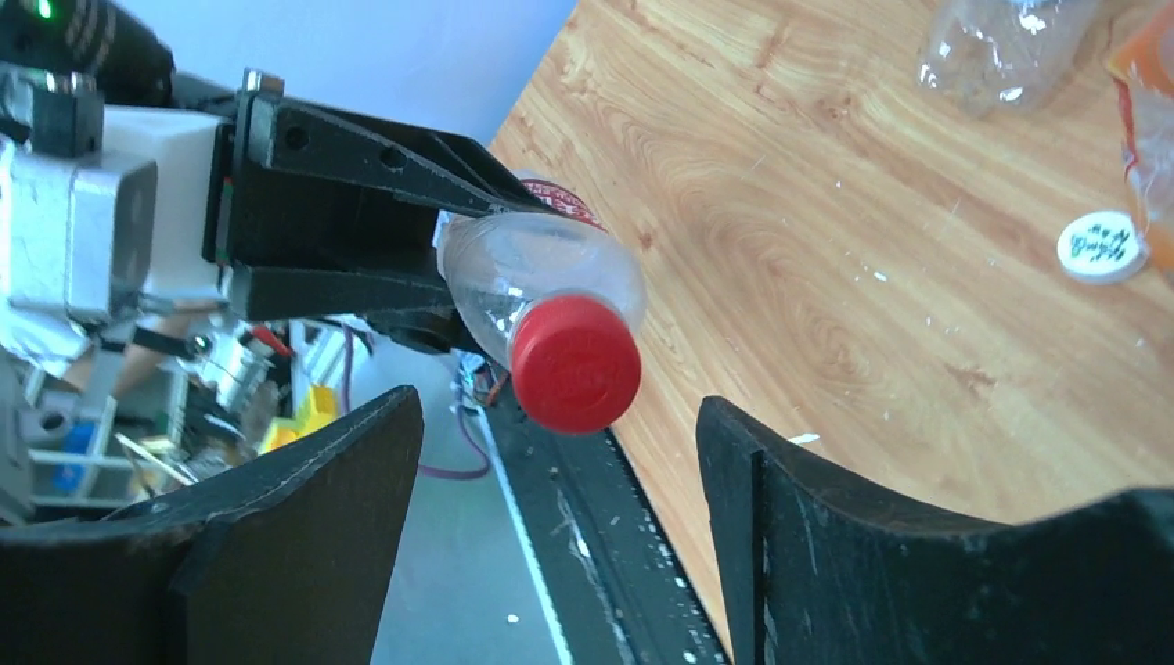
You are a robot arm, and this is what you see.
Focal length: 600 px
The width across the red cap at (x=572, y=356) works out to 1.2 inches.
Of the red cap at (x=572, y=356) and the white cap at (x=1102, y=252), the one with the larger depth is the white cap.
